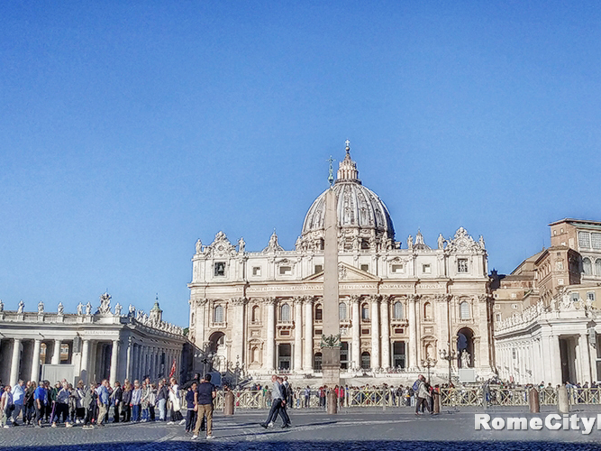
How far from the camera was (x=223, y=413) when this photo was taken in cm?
3128

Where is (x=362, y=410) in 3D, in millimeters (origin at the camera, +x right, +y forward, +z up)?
(2709, 31526, -8053)

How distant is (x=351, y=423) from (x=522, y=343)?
45.0 m

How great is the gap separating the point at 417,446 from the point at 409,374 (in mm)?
54619

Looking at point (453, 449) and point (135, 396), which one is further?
point (135, 396)

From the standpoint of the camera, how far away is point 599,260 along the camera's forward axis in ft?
234

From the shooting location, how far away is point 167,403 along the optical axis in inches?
1086

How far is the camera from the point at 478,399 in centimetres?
3409

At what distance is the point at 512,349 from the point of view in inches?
2850

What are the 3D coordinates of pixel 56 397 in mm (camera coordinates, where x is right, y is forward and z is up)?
(-8246, 24933, -5805)

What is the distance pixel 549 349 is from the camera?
52463mm

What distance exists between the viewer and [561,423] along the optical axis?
2193 centimetres

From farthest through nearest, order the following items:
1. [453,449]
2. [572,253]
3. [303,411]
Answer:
[572,253], [303,411], [453,449]

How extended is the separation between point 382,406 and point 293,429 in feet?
38.4

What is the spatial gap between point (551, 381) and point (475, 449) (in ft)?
127

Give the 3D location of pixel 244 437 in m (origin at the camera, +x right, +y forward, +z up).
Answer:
(-1.51, 19.76, -5.72)

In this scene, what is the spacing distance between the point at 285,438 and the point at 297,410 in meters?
14.2

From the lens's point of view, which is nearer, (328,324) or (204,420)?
(204,420)

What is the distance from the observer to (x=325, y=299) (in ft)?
115

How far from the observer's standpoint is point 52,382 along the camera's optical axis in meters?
33.2

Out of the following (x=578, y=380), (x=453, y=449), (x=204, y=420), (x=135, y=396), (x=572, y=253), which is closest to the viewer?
(x=453, y=449)

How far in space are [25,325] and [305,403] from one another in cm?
2936

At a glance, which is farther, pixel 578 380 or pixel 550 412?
pixel 578 380
